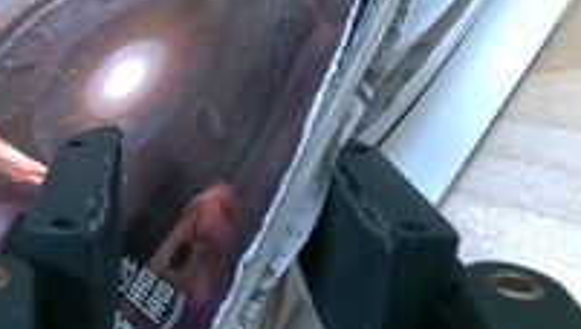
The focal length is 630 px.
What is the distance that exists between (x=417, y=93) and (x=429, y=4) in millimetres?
18

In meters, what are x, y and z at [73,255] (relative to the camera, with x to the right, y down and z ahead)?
(-0.025, 0.010, 0.069)

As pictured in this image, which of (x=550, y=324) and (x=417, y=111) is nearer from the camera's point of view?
(x=550, y=324)

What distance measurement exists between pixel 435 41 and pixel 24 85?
0.09 meters

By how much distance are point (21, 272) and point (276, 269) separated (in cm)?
3.8

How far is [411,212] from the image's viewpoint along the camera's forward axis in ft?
0.26

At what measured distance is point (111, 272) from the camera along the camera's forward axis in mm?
81

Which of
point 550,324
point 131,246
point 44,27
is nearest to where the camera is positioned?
point 550,324

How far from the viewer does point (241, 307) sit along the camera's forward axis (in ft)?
0.30

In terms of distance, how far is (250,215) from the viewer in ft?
0.31

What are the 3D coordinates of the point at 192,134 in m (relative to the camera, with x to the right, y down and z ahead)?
(-0.017, -0.005, 0.110)

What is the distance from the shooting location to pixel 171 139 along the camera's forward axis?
0.11 m

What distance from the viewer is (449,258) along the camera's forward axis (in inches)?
2.95

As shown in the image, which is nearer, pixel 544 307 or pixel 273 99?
pixel 544 307

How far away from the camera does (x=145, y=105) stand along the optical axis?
0.12 metres

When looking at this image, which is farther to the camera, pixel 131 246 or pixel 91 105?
pixel 91 105

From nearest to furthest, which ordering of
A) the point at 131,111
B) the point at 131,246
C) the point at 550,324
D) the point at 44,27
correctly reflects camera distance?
the point at 550,324, the point at 131,246, the point at 131,111, the point at 44,27

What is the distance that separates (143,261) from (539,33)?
10.1cm

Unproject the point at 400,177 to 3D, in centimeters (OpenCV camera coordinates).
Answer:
(1.4, 0.2, 8.7)

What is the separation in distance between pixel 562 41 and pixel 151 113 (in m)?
0.09

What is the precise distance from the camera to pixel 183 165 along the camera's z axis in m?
0.11

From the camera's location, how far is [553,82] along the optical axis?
143mm

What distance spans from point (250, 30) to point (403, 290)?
61mm
